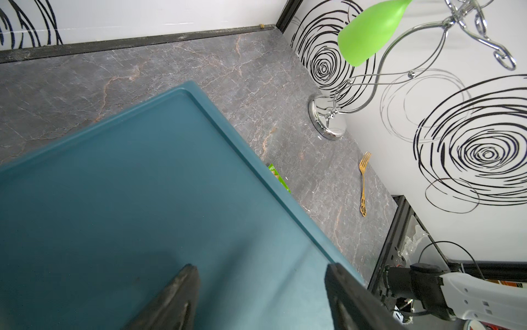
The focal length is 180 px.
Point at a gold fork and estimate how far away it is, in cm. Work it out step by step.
Pixel: (366, 156)
Edges: (360, 212), (365, 153)
Apparent size = √((365 - 360)² + (212 - 153)²) = 59 px
Real size ≈ 18.7 cm
Depth = focal length × real size / apparent size = 180 × 18.7 / 59 = 57.1 cm
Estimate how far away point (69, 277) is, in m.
0.08
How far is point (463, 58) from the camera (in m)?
0.44
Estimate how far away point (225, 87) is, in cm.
43.9
